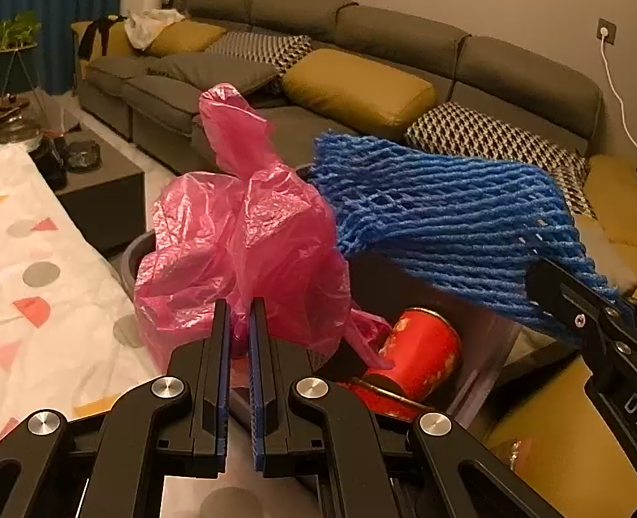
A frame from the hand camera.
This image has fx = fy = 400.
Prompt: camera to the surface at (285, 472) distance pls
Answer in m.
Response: I'd estimate 0.07 m.

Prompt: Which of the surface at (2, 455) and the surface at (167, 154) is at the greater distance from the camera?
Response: The surface at (167, 154).

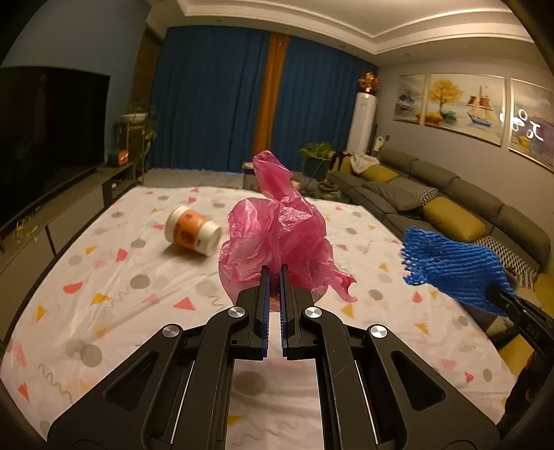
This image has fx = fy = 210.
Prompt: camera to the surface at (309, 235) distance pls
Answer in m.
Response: I'd estimate 0.12 m.

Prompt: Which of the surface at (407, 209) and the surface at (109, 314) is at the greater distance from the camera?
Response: The surface at (407, 209).

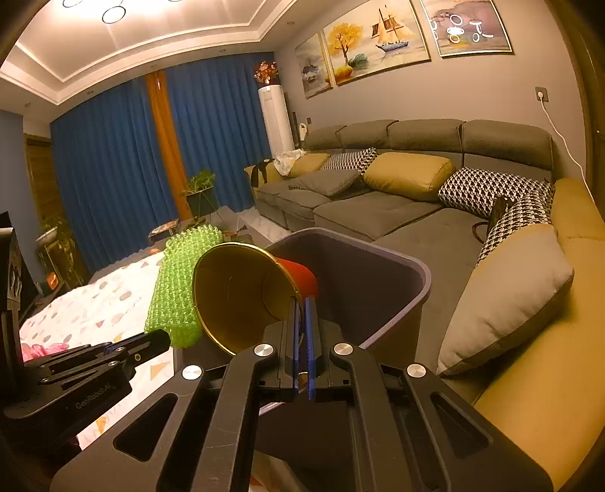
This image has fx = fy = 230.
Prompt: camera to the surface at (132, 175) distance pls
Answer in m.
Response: I'd estimate 2.47 m.

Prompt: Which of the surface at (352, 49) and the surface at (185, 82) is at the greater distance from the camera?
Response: The surface at (185, 82).

